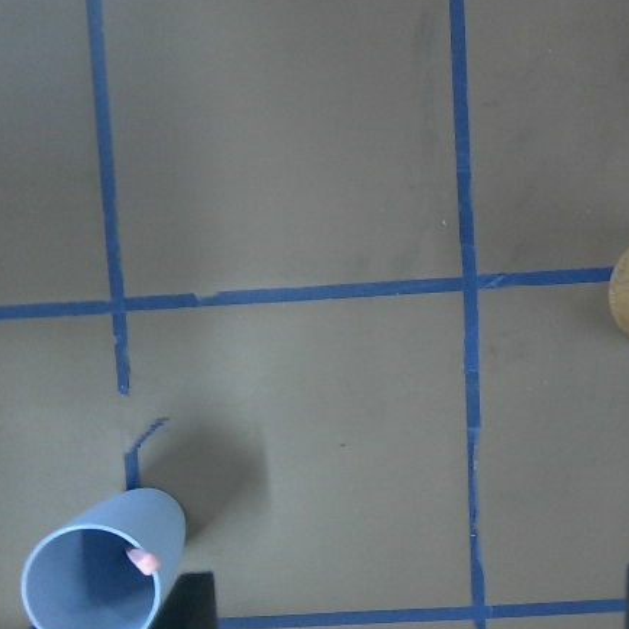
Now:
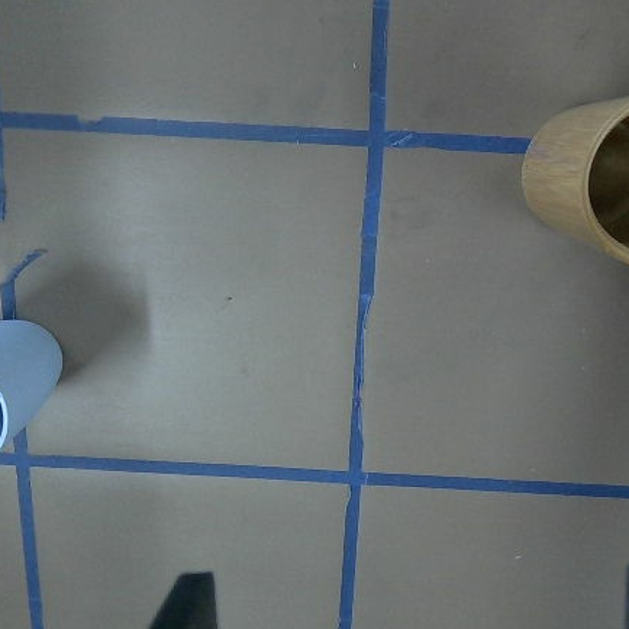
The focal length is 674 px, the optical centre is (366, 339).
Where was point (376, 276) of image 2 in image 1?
[481, 409]
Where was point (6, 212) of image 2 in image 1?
[130, 387]
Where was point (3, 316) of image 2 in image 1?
[128, 486]
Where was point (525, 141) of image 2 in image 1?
[607, 269]
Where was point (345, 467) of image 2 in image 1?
[469, 602]
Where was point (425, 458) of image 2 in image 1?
[549, 585]
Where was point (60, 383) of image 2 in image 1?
[186, 546]
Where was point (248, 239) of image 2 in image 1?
[357, 388]
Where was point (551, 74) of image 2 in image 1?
[624, 209]
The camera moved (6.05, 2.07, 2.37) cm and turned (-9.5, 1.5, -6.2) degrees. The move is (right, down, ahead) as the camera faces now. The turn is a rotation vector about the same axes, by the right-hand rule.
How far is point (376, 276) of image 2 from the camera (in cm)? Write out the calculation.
Same point in image 1: (481, 409)
Lens distortion: small
Corrected for the turn = (481, 409) rotated by (9.5, -1.5, 6.2) degrees = (460, 308)
Disparity in x = 460 - 376 = 84 px
Pixels from centre = 460 - 366 = 94 px
Depth = (focal length · move right - pixels from centre · move ahead) / disparity = (674 · 6.05 - 94 · 2.37) / 84 = (4077.7 - 222.78) / 84 = 3854.92 / 84 = 45.9 cm
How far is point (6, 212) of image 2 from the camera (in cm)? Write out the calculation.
Same point in image 1: (130, 387)
Lens distortion: small
Corrected for the turn = (130, 387) rotated by (9.5, -1.5, 6.2) degrees = (111, 248)
Disparity in x = 111 - 6 = 105 px
Pixels from centre = 111 - 366 = -255 px
Depth = (focal length · move right - pixels from centre · move ahead) / disparity = (674 · 6.05 - (-255) · 2.37) / 105 = (4077.7 - (-604.35)) / 105 = 4682.05 / 105 = 44.6 cm
